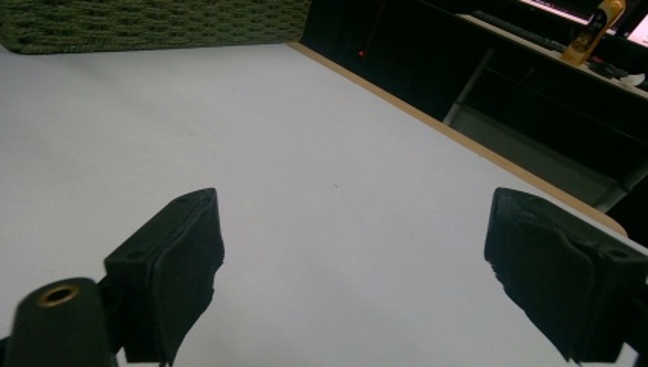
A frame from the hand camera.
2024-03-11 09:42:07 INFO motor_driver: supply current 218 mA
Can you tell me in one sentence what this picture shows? It shows a mostly bare white tabletop seen between two dark gripper fingers, with a green woven object at the far edge and a dim desk area beyond.
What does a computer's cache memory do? It keeps frequently used data close to the processor so it can be reached quickly.
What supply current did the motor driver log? 218 mA
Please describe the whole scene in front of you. My two dark gripper fingers are open over a white table with a light brown edge. A green woven object, which looks like the side of a basket, sits at the top left. Past the table at the upper right is a dark area with a yellowish bottle and what look like glowing screens.
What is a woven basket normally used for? Holding or carrying things
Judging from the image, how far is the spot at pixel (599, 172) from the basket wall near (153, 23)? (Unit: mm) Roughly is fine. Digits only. 1796
